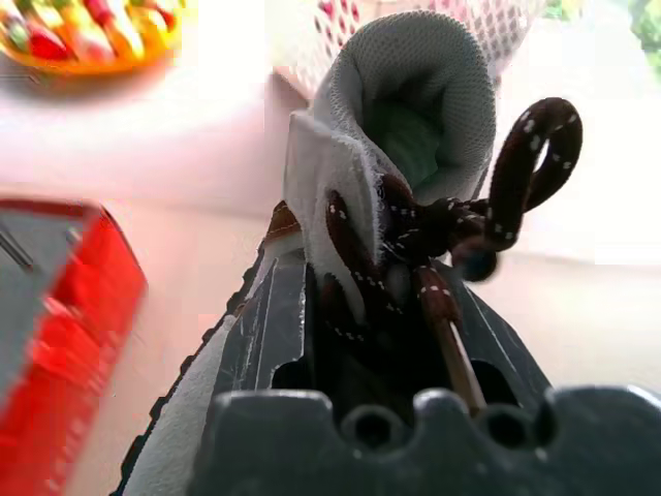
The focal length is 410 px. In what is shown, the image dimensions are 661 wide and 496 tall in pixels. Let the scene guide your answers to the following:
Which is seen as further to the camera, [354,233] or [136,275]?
[136,275]

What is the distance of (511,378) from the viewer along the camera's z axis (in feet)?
0.202

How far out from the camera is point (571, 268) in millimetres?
271

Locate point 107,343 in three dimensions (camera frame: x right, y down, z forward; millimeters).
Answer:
(-110, 49, 205)

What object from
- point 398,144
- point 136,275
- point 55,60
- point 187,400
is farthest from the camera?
point 55,60

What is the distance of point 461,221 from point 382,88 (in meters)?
0.043

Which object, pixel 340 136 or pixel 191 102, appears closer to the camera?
pixel 340 136

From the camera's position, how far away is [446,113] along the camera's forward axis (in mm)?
94

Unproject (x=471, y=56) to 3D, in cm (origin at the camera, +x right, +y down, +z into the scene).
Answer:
(3.2, -4.1, 8.7)

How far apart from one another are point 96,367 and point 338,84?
18.3 cm

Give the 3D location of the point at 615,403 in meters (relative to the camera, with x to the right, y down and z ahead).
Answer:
(0.040, 0.021, 0.055)

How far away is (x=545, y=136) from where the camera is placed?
62mm

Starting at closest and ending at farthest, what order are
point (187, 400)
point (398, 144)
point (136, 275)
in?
1. point (187, 400)
2. point (398, 144)
3. point (136, 275)

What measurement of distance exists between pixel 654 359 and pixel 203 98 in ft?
1.203

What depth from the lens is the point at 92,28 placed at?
0.334 meters

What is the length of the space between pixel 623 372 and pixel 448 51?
24.0 cm

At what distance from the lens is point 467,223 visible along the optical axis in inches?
2.77

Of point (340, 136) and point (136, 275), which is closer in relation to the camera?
point (340, 136)

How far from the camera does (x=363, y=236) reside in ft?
0.246

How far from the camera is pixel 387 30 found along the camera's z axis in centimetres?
8.7

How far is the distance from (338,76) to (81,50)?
0.331 m

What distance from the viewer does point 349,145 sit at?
0.250 ft
